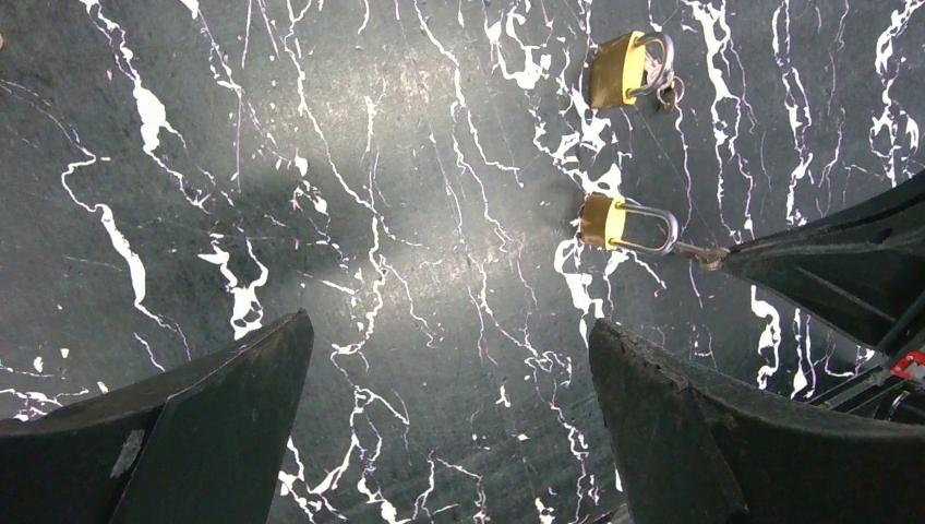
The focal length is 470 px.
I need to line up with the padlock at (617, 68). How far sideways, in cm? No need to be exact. right: 9
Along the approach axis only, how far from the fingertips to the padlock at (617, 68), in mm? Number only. 160
